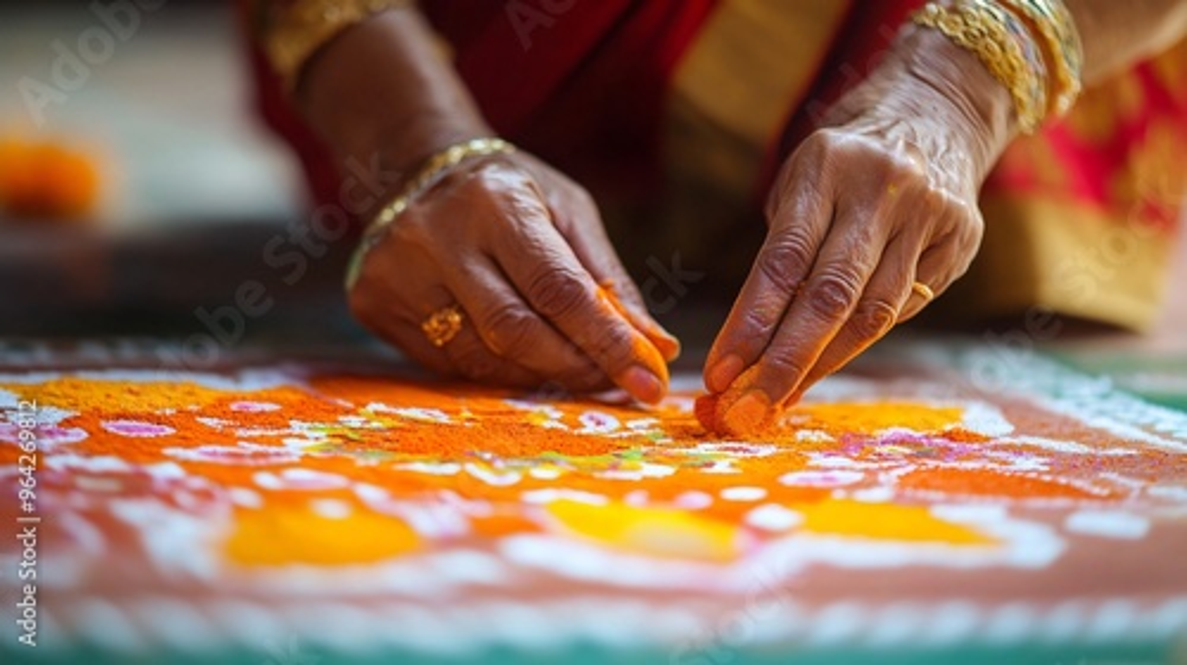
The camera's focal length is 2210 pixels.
[INFO] real length of the gold bracelet located at 419,188: 6.8 centimetres
[INFO] lens-to-gold bracelet located at 419,188 distance: 75.6 centimetres
